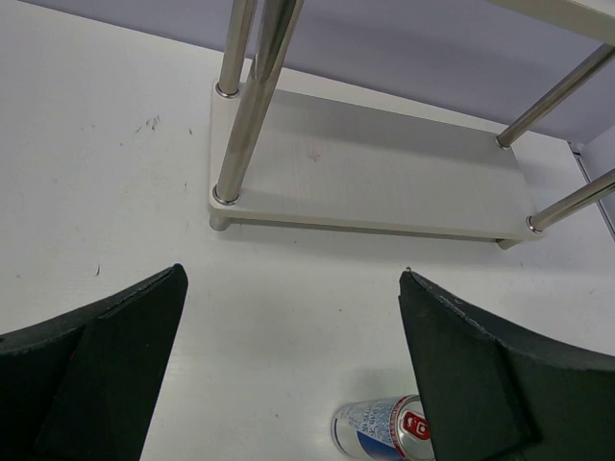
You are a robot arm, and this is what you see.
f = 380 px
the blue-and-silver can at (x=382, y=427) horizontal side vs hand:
right
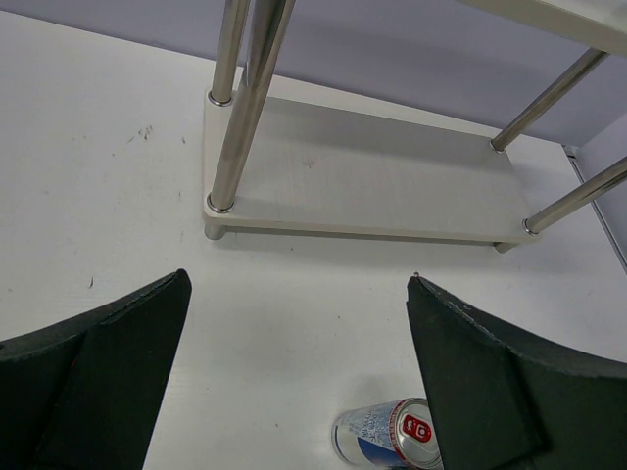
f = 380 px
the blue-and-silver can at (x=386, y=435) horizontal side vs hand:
right
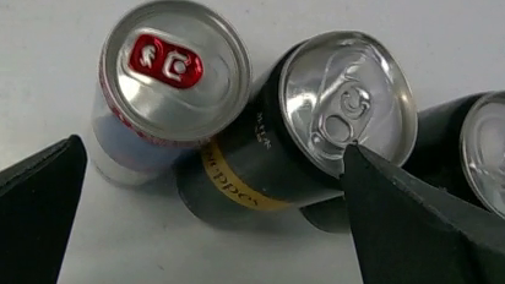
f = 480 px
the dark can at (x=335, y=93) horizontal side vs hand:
right
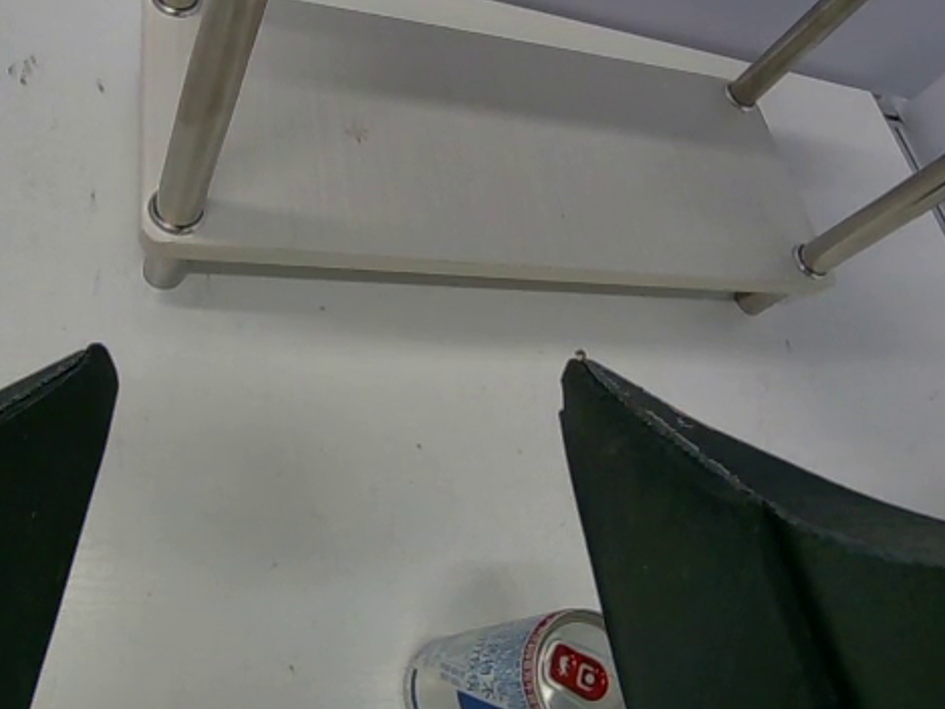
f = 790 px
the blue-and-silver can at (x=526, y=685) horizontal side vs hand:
right
